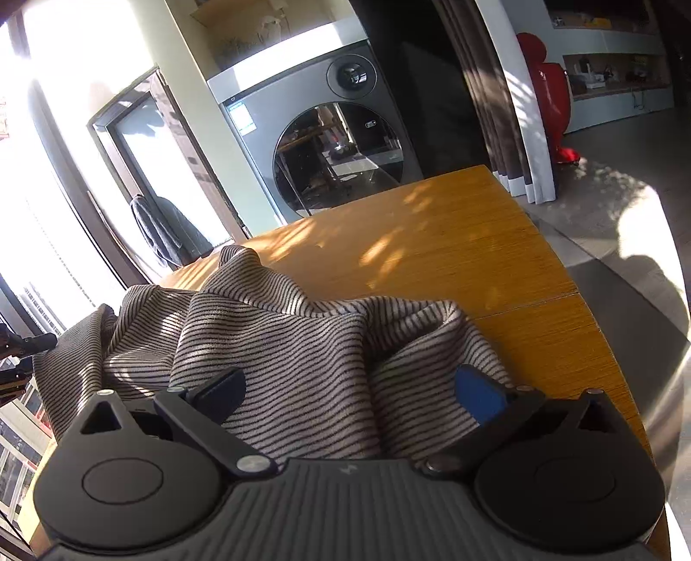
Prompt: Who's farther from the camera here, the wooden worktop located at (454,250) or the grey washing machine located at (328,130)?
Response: The grey washing machine.

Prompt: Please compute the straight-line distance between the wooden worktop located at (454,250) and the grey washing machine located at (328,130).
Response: 107.1 cm.

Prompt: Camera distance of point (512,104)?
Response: 92.2 cm.

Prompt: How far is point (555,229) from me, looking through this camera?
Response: 97.8 cm.

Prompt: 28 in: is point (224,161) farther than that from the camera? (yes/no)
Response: Yes.

